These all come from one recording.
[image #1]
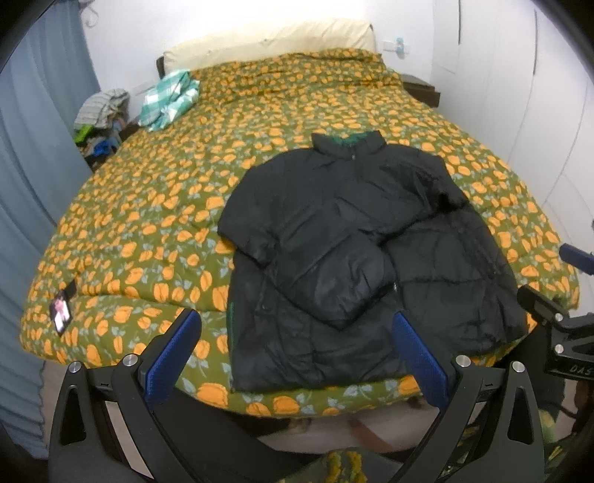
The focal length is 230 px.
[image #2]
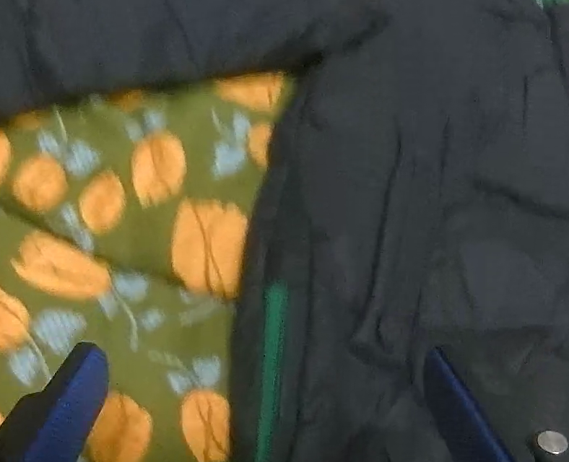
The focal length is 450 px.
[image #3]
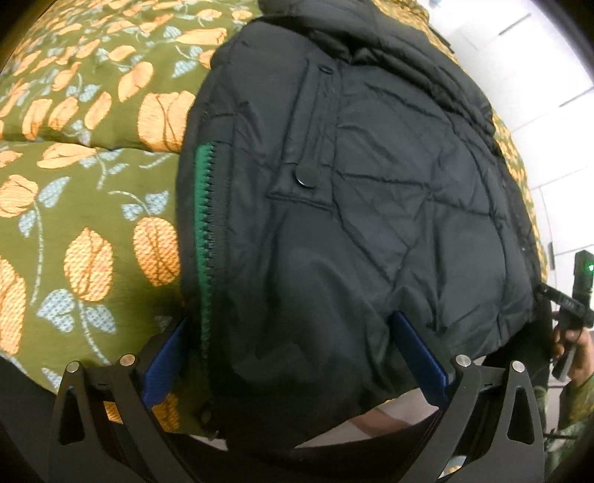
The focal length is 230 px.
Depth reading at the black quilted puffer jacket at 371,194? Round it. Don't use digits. twelve centimetres
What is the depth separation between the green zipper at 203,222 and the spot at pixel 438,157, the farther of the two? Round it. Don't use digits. seven centimetres
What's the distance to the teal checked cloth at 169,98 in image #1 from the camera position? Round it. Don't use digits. one hundred eleven centimetres
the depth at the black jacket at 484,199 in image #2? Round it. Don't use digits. twenty-five centimetres
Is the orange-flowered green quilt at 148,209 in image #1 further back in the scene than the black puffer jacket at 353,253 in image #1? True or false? true
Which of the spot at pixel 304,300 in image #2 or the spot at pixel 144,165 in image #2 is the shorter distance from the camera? the spot at pixel 304,300 in image #2
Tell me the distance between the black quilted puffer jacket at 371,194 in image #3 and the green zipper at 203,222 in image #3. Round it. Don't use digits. nine centimetres
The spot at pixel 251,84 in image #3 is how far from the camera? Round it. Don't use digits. eleven centimetres
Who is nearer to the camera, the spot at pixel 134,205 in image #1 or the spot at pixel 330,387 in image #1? the spot at pixel 330,387 in image #1
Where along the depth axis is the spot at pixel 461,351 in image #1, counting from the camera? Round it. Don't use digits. twenty-three centimetres
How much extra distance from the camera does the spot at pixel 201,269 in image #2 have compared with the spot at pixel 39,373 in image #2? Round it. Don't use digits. seven centimetres
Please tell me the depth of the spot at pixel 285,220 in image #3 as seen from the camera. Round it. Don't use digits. ten centimetres
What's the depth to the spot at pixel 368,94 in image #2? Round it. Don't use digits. twenty-seven centimetres
